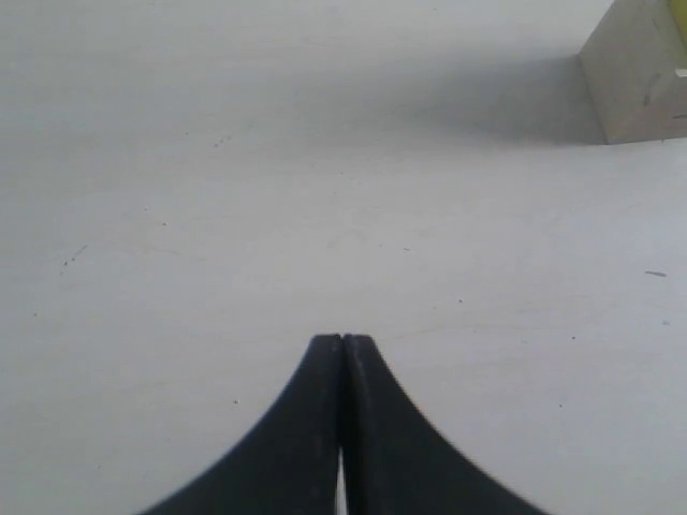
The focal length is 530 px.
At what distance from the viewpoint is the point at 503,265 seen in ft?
1.152

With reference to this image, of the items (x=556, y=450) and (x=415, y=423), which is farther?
(x=556, y=450)

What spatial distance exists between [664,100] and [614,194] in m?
0.069

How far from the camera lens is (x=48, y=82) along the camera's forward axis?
0.385 metres

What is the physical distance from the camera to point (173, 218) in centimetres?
35.3

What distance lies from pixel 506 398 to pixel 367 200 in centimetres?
15.3

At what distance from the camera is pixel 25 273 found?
0.337 m

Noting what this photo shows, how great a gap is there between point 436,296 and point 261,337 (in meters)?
0.115

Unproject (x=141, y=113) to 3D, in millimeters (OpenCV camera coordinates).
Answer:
(-144, -86, 380)

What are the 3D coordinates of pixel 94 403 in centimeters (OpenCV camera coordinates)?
(-14.5, 10.0, 31.2)

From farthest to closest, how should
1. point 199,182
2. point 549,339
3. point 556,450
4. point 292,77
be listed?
point 292,77 > point 199,182 > point 549,339 > point 556,450

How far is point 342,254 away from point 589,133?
0.667 feet

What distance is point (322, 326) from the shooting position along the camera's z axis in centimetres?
33.3

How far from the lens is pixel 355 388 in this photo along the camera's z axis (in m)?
0.091

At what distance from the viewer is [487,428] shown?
1.036 ft

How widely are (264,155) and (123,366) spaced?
164 millimetres

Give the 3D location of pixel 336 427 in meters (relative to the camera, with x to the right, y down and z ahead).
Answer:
(-0.001, 0.033, 0.091)

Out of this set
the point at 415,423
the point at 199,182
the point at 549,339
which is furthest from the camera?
the point at 199,182

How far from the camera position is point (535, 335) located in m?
0.336

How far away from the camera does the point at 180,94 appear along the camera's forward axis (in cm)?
38.6

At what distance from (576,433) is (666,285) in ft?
0.384

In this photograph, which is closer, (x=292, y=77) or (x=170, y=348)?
(x=170, y=348)

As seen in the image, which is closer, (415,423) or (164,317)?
(415,423)
